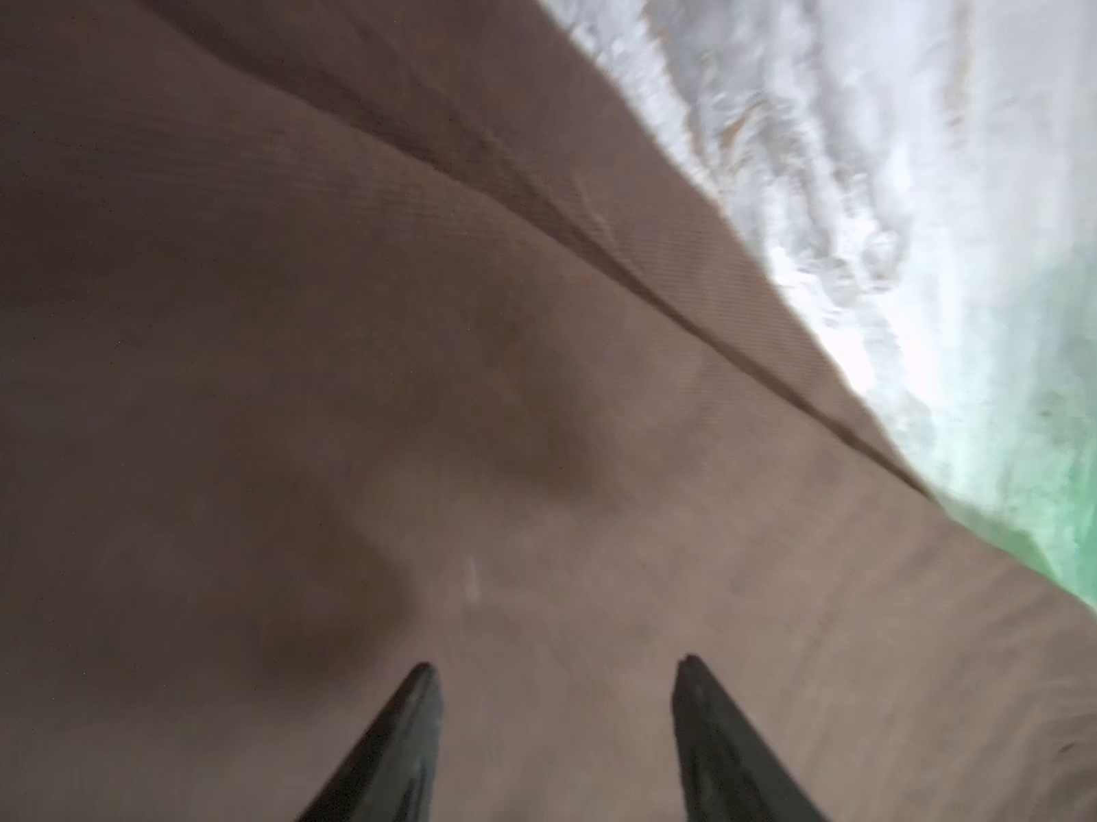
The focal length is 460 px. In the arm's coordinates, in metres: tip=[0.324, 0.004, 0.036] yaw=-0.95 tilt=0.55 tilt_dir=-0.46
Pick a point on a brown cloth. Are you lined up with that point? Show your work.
Brown cloth: pixel (371, 386)
Going straight down, the gripper lands at: (492, 605)
Error right in the image ~ -0.025 m
Error up in the image ~ 0.056 m
Image right, in the arm's axes = (cos(yaw), sin(yaw)) = (cos(-0.95), sin(-0.95)) = (0.582, -0.813)
Image up, in the arm's axes = (-sin(yaw), cos(yaw)) = (0.813, 0.582)
Move = error right * image right + error up * image up = -0.025 * (0.582, -0.813) + 0.056 * (0.813, 0.582) = (0.031, 0.053) m
Target = tip + move = (0.324, 0.004) + (0.031, 0.053) = (0.355, 0.057) m
Distance to move = sqrt(0.031**2 + 0.053**2) = 0.061 m
Lined up (within 0.02 m)? 0.061 >= 0.02, so no
